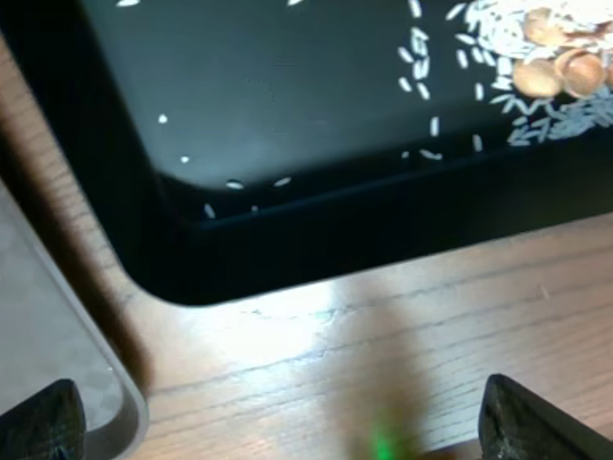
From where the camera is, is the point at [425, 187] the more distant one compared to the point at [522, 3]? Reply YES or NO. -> YES
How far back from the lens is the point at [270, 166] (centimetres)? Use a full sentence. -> The distance between the lens and the point at [270, 166] is 19.6 cm.
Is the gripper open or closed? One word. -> Open
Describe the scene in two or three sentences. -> A black tray sits on a wooden surface, with white rice-like grains scattered in it and a pile of grains and round copper-coloured pieces at the upper right. Part of a grey, round-cornered object is visible on the left. Two dark gripper fingers show at the bottom corners, with a green glow between them.
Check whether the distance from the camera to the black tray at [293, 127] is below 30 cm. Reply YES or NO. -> YES
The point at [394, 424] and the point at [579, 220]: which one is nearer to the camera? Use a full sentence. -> Weighing the point at [394, 424] against the point at [579, 220] for camera distance, the nearer is the point at [579, 220].
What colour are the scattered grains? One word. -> White
